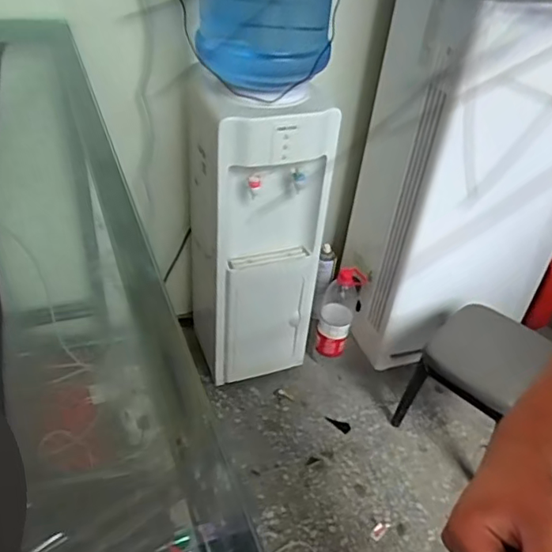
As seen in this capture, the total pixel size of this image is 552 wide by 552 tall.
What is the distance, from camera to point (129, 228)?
2.191ft

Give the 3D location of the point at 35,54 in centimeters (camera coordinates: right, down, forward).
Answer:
(-41.2, -38.0, 95.7)

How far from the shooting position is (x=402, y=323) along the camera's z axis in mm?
1441

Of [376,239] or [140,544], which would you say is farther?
[376,239]

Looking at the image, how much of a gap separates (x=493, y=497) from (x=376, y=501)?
969mm

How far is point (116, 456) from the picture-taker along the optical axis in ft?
4.13

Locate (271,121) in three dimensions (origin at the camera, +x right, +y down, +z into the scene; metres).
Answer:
(-0.008, -0.285, 1.028)

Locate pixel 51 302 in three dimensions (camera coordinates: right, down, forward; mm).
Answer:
(-564, 66, 1398)

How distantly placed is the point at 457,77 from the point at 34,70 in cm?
74.4

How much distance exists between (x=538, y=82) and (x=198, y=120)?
0.68 m

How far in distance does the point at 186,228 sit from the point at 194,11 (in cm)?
54.6

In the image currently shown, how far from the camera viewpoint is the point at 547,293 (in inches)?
60.90

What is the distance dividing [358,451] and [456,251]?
53.7 centimetres

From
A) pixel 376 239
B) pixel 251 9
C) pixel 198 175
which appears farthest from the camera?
pixel 376 239

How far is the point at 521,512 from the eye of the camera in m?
0.34

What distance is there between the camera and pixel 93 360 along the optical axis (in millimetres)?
1424

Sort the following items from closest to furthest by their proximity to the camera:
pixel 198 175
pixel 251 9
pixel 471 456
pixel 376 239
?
pixel 251 9 → pixel 198 175 → pixel 471 456 → pixel 376 239

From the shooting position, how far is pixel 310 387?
1.47 metres

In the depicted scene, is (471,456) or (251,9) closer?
(251,9)

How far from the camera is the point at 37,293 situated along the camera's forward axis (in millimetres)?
1346

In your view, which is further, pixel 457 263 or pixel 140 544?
pixel 457 263

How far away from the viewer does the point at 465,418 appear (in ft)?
4.72

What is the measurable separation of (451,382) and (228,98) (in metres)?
0.77
